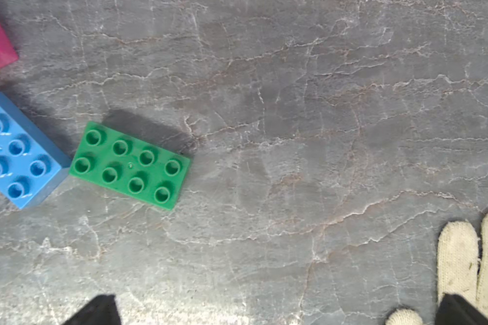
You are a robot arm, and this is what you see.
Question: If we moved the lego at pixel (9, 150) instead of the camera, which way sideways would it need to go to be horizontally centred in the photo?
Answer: right

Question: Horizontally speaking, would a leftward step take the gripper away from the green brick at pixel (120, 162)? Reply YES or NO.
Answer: NO

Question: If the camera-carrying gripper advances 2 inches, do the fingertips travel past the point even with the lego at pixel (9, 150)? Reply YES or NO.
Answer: NO

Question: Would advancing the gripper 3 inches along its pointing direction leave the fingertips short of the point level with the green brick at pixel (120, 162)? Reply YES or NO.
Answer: YES

